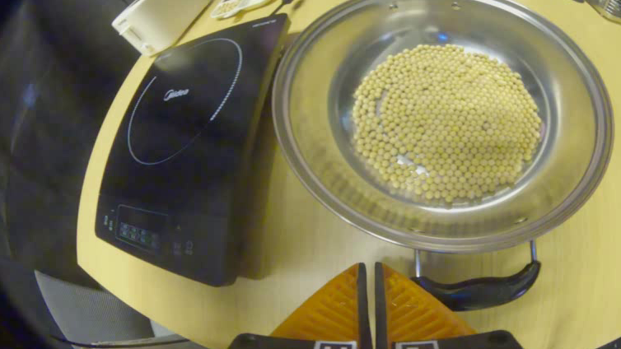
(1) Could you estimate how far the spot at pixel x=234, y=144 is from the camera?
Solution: approximately 22.2 centimetres
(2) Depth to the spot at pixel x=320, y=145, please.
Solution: approximately 20.0 centimetres
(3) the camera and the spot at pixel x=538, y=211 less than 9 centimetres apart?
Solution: no
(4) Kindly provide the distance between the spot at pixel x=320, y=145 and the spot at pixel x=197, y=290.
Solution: approximately 23.0 centimetres
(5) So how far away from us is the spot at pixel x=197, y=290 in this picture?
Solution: approximately 25.3 centimetres
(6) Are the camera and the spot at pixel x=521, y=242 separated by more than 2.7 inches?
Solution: yes
